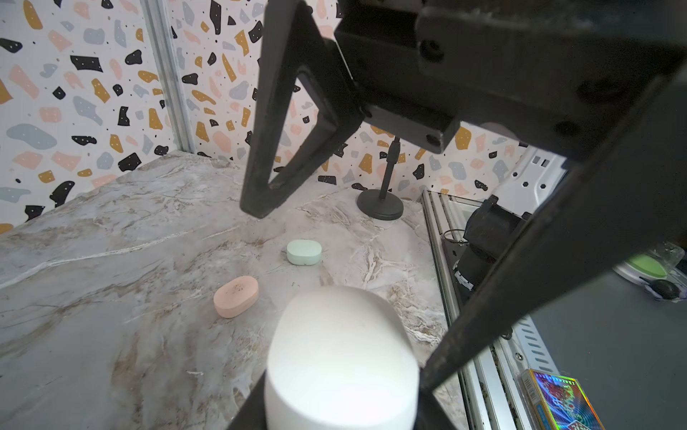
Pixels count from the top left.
Q: On which side should I place a label so it sits over the pink case seen at 236,296, left or right?
1. left 2. right
A: 1.
Q: Going by the picture, should the pink case seen at 236,296 be shifted right or left to make it more off-centre?
1. left 2. right
A: 1.
